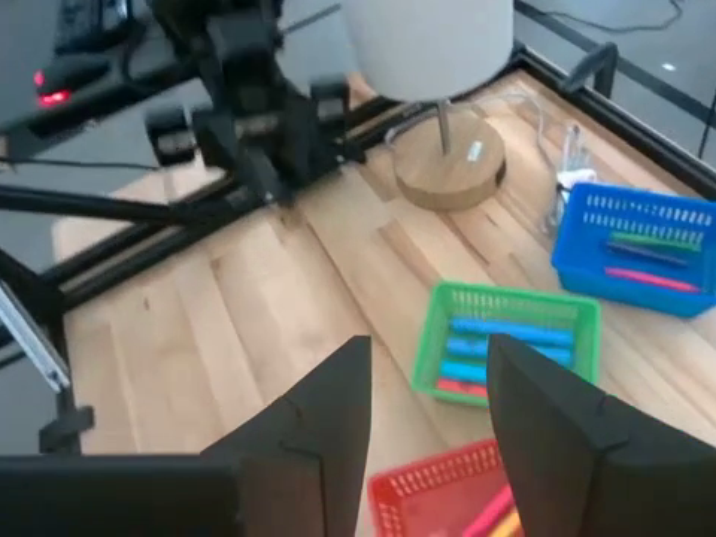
<question>I'd like the distance from the camera to the surface at <209, 348>.</question>
<answer>56.0 cm.</answer>
<question>Is the surface at <376, 63> farther from the camera than the surface at <228, 404>, or is it the other way around?</question>
<answer>The surface at <228, 404>.</answer>
<question>Estimate the camera's range to the surface at <367, 367>.</question>
<answer>8.9 cm.</answer>
<question>What distance is the surface at <664, 102> from the camera at?</question>
<answer>173.7 cm.</answer>
<question>What's the distance from my viewpoint to the surface at <293, 126>?</question>
<answer>43.7 cm.</answer>
<question>Tell me the distance from the viewpoint to the surface at <158, 269>.</question>
<answer>64.9 cm.</answer>
<question>Estimate the true distance between the surface at <376, 63> and the surface at <228, 404>.</question>
<answer>37.2 cm.</answer>
